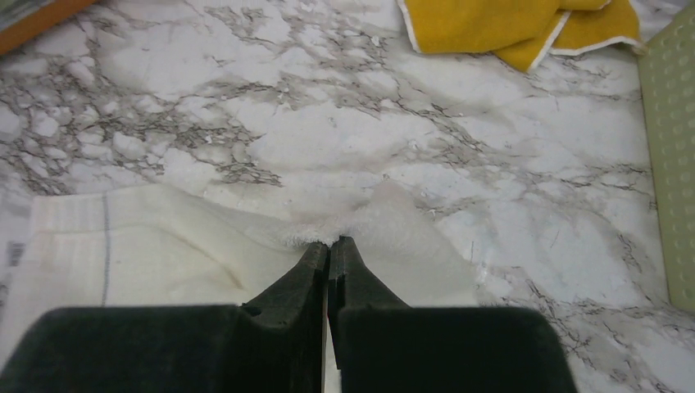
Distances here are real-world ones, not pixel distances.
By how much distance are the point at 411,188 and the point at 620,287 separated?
0.22 metres

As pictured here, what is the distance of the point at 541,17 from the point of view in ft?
1.13

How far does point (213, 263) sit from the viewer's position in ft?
1.12

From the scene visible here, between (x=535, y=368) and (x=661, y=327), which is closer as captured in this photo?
(x=535, y=368)

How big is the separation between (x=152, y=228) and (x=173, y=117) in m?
0.12

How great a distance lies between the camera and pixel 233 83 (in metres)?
0.37

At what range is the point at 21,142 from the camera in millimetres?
364

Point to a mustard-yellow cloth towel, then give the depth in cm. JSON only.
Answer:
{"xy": [484, 24], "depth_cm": 34.4}

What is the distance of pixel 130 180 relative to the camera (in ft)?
1.17

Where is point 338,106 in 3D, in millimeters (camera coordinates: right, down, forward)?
(-12, -97, 369)

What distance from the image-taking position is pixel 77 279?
339mm

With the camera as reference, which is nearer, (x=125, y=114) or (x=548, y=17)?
(x=548, y=17)

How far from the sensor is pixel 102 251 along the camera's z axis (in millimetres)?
343

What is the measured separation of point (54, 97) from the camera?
372mm

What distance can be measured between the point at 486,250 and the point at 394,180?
11.2 centimetres

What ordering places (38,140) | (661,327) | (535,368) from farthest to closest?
1. (38,140)
2. (661,327)
3. (535,368)

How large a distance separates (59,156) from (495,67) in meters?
0.46

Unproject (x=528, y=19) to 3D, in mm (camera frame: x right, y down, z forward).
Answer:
(174, -176, 344)
